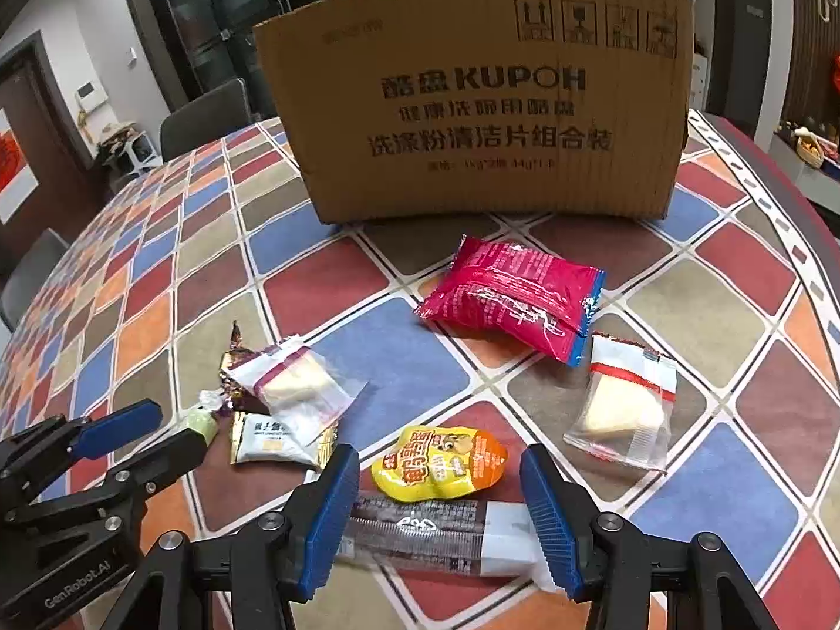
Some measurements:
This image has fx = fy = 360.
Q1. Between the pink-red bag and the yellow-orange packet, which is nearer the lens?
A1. The yellow-orange packet.

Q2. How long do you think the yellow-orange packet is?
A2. Approx. 1.8 in.

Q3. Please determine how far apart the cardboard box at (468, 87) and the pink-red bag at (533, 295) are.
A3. Approx. 4.2 in.

